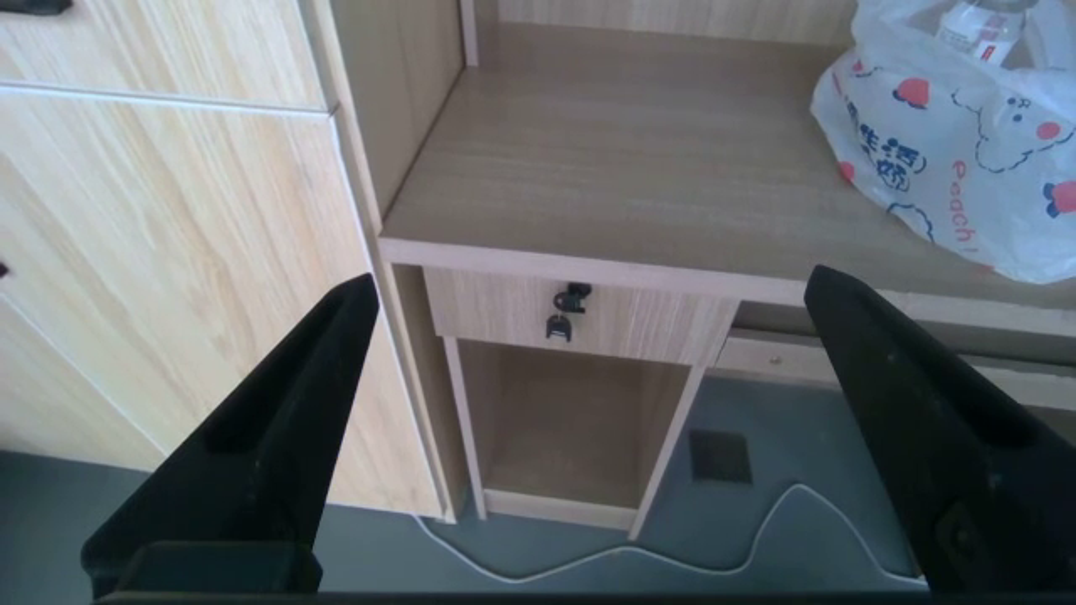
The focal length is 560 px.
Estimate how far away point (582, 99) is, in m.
0.58
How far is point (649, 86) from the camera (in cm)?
60.2
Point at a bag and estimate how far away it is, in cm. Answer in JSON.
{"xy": [950, 126], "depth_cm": 39.1}
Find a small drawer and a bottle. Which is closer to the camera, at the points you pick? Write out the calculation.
Small drawer: pixel (641, 325), depth ≈ 49.3 cm
Bottle: pixel (981, 31), depth ≈ 35.9 cm
Compare the depths: 35.9 < 49.3
Closer to the camera: bottle
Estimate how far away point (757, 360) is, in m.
0.51
